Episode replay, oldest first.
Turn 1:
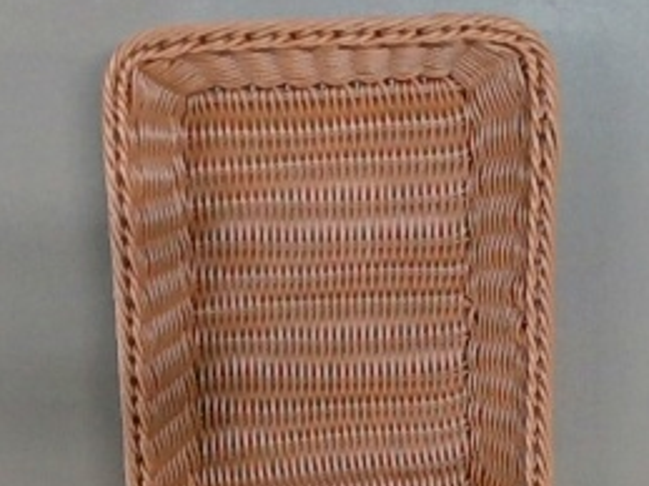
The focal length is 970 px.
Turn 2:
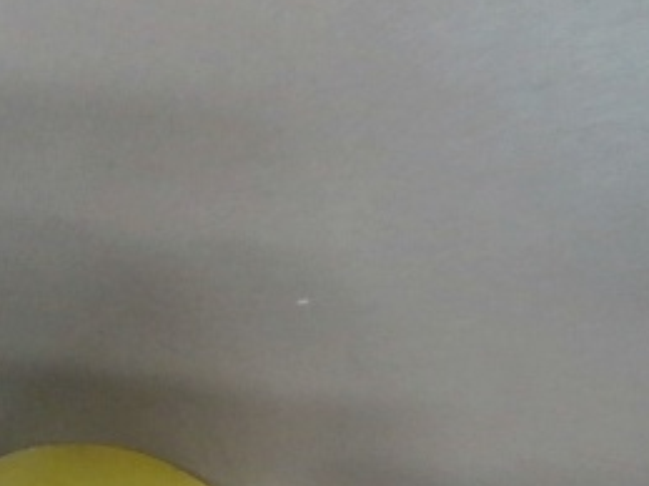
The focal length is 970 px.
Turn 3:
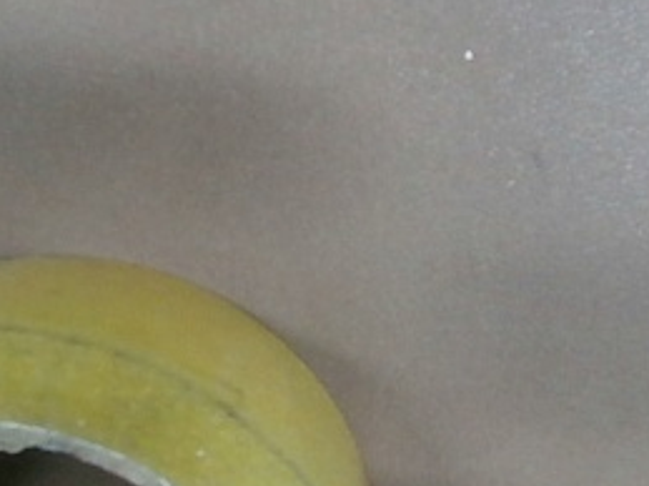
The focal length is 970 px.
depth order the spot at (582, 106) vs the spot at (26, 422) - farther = the spot at (582, 106)
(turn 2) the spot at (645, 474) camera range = 27.3 cm
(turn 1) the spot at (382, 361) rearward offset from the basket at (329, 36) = 8.4 cm
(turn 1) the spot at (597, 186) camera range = 59.4 cm
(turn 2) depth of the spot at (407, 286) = 26.6 cm
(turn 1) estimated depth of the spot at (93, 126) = 58.9 cm
